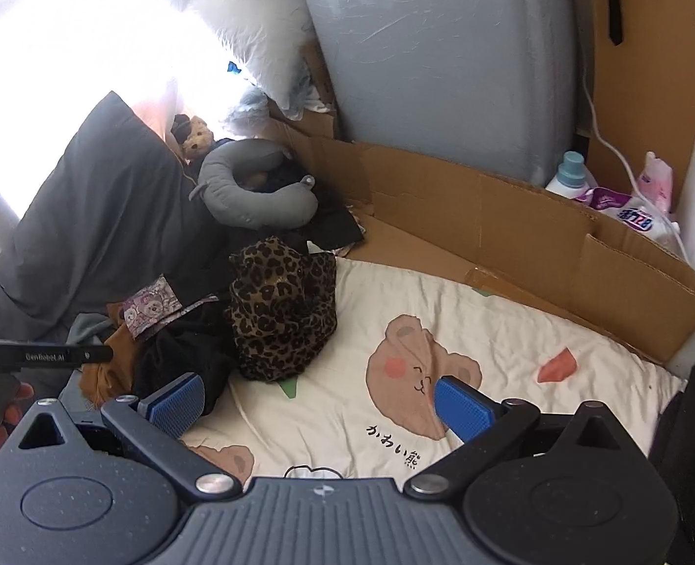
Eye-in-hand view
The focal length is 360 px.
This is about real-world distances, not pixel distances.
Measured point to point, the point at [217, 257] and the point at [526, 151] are 0.71 metres apart.
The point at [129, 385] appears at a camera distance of 0.59 metres.
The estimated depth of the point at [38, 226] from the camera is 0.59 metres.
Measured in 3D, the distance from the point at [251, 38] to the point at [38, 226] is 0.63 metres.
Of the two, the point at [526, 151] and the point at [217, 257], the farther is the point at [217, 257].
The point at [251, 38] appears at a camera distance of 0.63 metres.
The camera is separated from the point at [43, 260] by 0.60 metres.
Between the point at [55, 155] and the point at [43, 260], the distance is 0.27 metres.
